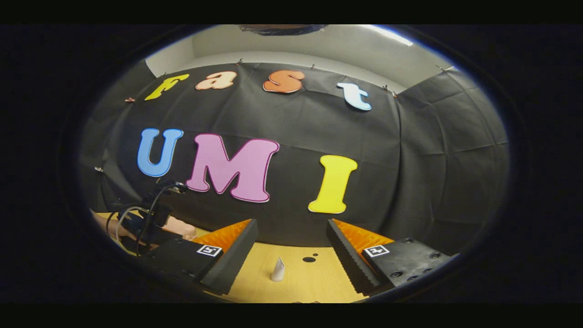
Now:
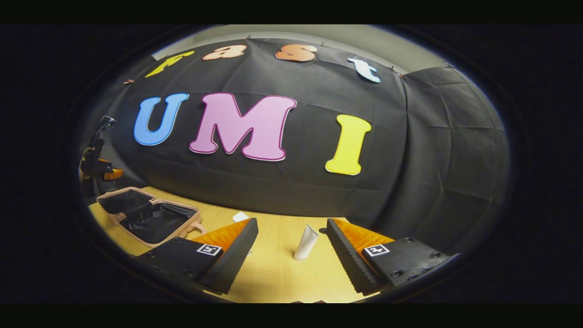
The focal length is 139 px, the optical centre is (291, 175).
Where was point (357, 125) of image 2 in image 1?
[342, 165]
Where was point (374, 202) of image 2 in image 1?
hidden
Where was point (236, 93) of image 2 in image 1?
[223, 134]
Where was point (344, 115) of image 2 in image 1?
[328, 156]
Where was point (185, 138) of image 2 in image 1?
[182, 173]
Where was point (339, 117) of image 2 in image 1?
[322, 159]
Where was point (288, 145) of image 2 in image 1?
[272, 187]
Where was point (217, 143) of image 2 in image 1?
[209, 183]
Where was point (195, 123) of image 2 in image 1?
[190, 161]
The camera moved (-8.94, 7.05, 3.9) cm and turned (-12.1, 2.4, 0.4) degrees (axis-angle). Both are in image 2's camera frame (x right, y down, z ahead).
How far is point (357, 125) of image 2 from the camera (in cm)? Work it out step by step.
In image 1: (342, 165)
Lens distortion: too large to triangulate
Estimated depth: about 50.6 cm
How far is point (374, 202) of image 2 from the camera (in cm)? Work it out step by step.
In image 1: hidden, so can't triangulate
Estimated depth: about 66.5 cm
